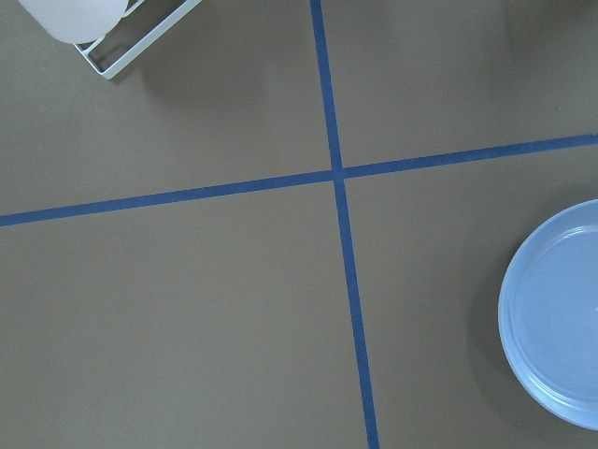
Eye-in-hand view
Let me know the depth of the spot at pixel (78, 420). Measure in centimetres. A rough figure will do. about 37 cm
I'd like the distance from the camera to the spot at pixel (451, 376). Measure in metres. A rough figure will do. about 0.37 m
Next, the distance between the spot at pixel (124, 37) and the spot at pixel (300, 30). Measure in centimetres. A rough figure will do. about 17 cm
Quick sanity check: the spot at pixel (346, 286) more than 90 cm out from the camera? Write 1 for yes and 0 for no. 0
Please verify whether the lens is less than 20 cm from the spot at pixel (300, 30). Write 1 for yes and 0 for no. 0
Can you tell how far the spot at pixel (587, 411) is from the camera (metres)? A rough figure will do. about 0.36 m
